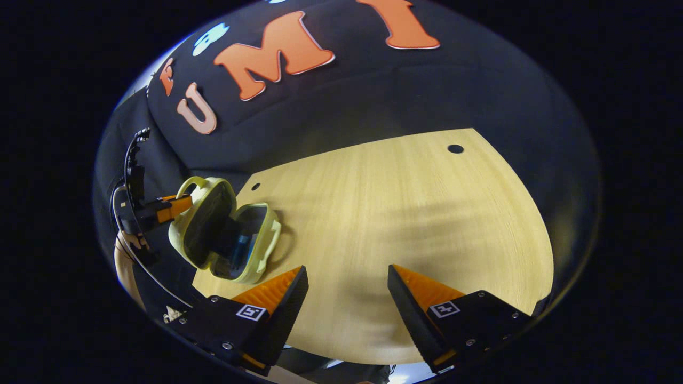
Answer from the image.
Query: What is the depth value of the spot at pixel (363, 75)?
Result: 0.376m
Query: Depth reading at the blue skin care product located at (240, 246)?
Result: 0.460m
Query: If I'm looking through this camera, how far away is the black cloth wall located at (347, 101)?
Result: 0.463m
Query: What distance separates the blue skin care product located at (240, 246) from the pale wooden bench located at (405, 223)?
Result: 0.487m
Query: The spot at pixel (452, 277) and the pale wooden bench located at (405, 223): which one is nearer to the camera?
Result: the spot at pixel (452, 277)
